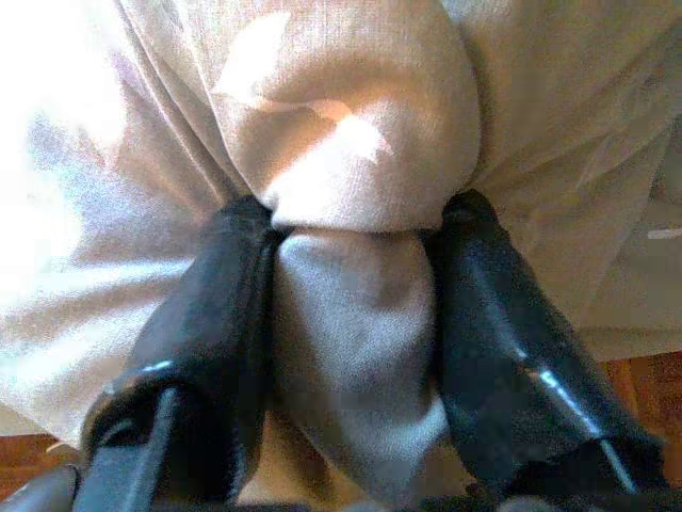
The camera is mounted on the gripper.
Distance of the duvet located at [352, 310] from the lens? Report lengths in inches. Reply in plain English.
The range from the camera to the duvet located at [352, 310] is 2.6 in.
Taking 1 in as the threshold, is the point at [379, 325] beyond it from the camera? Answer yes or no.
yes
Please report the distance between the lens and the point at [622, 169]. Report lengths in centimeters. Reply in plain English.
From the lens, the point at [622, 169] is about 10.1 cm away.
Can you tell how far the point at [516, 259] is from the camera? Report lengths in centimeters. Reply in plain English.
The depth of the point at [516, 259] is 6.6 cm.
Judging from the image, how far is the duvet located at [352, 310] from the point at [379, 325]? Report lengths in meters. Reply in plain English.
Taking depth into account, the duvet located at [352, 310] and the point at [379, 325] are 0.005 m apart.
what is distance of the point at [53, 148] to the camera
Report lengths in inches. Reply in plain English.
The point at [53, 148] sits 3.7 in from the camera.
